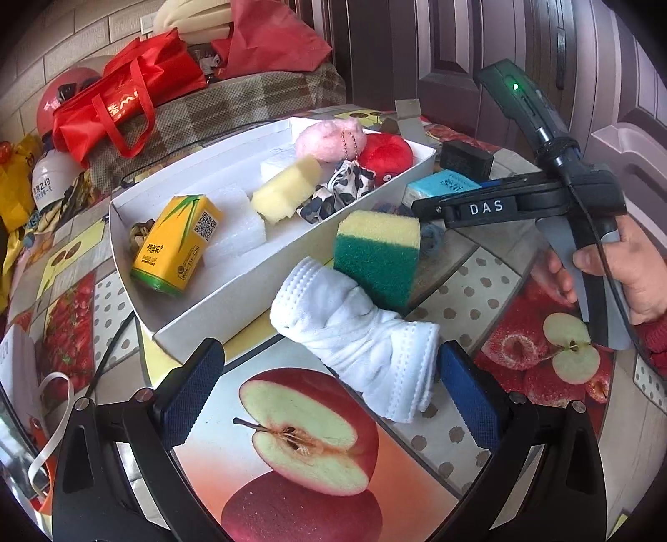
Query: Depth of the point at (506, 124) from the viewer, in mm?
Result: 447 millimetres
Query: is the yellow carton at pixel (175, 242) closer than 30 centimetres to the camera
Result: yes
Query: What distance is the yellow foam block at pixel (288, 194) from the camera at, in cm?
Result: 17.8 centimetres
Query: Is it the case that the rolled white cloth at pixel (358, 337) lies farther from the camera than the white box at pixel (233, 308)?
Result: no
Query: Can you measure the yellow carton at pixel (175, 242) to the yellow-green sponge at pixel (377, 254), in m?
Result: 0.124 metres
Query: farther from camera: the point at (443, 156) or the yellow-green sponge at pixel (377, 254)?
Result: the point at (443, 156)
